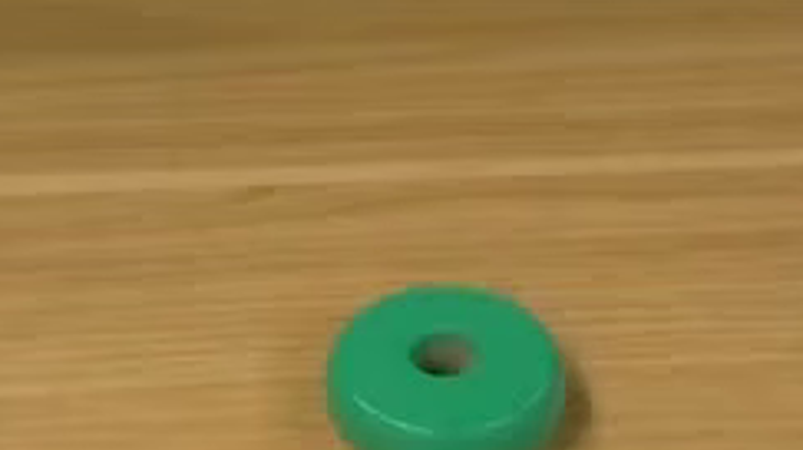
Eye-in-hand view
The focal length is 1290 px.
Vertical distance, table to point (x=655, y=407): 0.0 centimeters
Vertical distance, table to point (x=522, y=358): 2.1 centimeters
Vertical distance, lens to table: 23.5 centimeters
